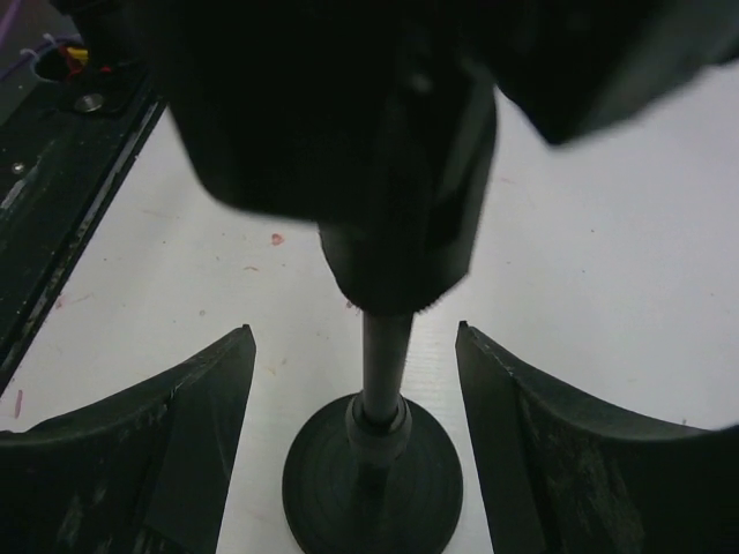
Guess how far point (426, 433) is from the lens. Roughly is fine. Depth: 285 mm.
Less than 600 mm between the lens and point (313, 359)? yes
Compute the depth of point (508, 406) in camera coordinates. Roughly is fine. Somewhere near 95 mm.
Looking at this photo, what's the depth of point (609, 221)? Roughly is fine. Looks like 398 mm.
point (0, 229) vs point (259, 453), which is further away It's point (0, 229).
